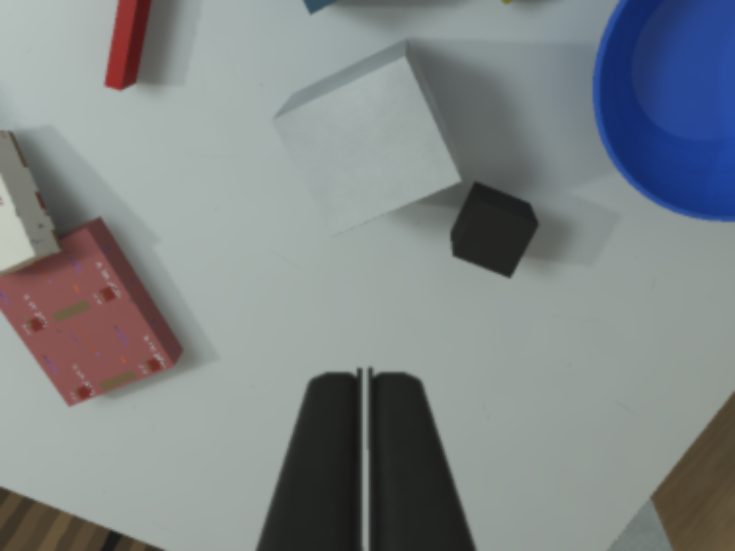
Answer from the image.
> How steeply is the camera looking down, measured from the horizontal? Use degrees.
65°
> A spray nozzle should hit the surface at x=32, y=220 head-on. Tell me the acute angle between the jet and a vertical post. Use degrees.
89°
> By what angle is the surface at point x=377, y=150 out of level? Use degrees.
0°
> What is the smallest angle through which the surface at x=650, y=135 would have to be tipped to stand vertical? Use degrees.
40°
